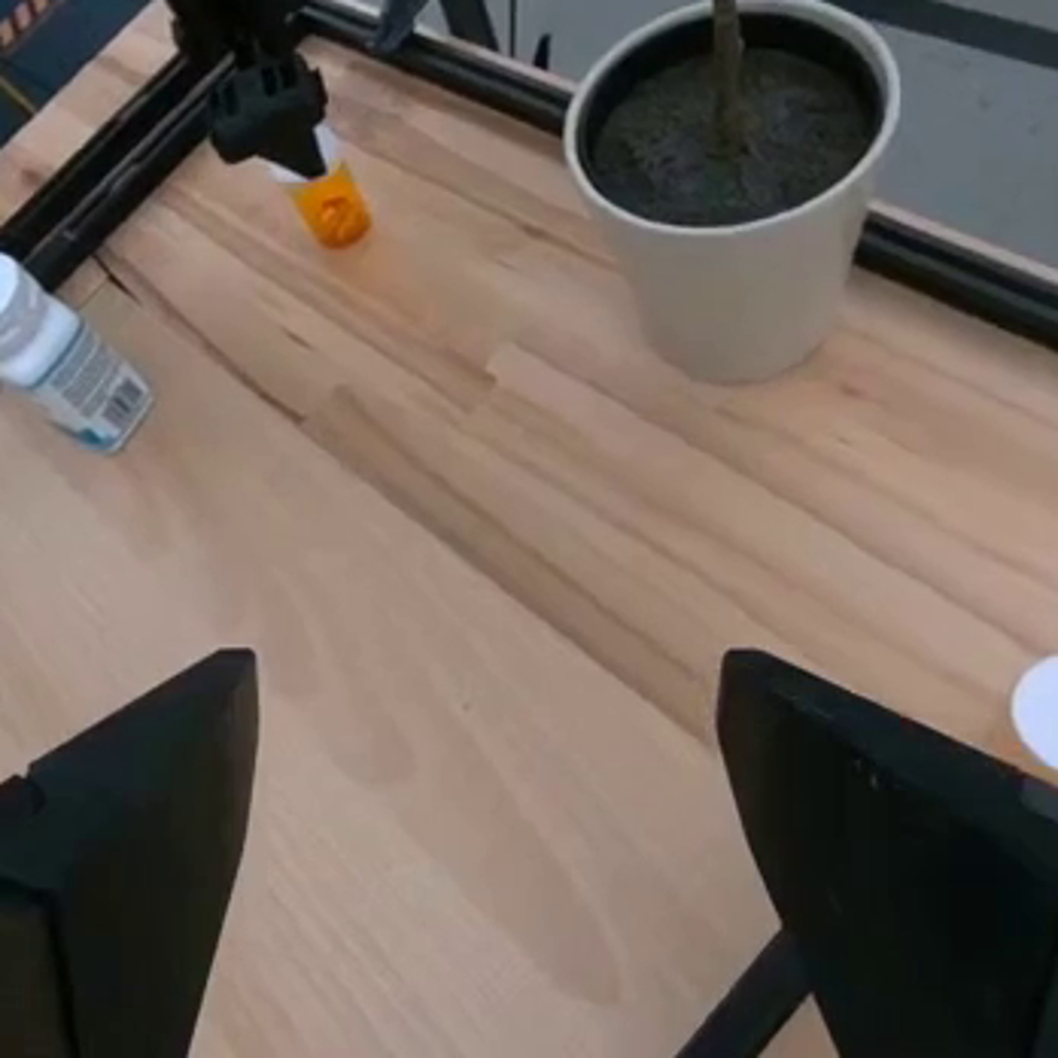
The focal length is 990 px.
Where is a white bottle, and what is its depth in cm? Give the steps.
Location: (19, 332)
Edges: (15, 385), (76, 313)
Span in pixels = sqrt((76 - 15)**2 + (385 - 313)**2) = 94 px
Actual span ~ 3.6 cm
Distance = focal length * actual span / span in pixels = 990 * 3.6 / 94 = 37.9 cm
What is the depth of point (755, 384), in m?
0.502
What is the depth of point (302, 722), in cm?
33.8
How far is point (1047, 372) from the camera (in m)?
0.456
